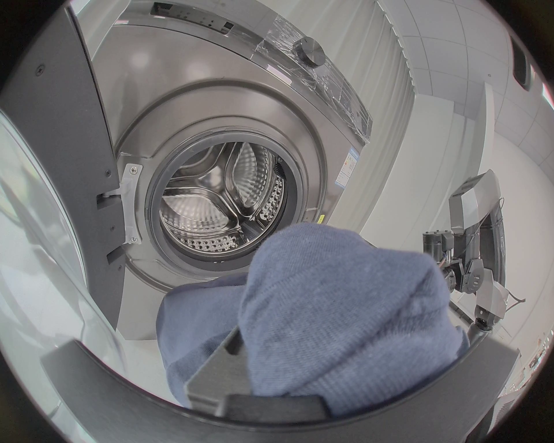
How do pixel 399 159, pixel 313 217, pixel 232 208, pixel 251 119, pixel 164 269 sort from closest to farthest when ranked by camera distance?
pixel 251 119 → pixel 164 269 → pixel 313 217 → pixel 232 208 → pixel 399 159

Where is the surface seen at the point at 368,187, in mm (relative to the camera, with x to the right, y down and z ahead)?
(1221, -447, 1775)

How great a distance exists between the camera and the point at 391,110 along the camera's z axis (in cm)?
127.8

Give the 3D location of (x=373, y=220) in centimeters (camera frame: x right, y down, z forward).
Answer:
(159.5, -2.0, 220.8)

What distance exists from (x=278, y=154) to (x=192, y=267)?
28.6 centimetres

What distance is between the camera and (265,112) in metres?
0.21

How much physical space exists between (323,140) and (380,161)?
6.505ft

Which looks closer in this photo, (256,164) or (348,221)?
(256,164)

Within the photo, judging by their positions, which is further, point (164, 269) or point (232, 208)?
point (232, 208)

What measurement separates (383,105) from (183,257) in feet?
7.09

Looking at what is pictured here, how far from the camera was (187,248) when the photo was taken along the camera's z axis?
1.074ft

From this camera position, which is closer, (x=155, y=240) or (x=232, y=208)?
(x=155, y=240)

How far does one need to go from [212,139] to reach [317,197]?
0.925ft

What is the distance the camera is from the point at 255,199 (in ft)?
2.13

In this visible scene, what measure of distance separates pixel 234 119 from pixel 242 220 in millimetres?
481

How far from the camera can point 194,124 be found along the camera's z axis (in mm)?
168

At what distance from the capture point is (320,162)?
320 millimetres

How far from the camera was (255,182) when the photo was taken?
607mm

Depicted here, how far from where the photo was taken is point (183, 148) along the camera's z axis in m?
0.17

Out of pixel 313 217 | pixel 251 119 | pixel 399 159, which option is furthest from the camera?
pixel 399 159

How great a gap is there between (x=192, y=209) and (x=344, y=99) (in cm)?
57.4

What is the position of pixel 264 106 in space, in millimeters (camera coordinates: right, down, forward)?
(-19, -182, 201)

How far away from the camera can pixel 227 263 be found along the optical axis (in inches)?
14.48
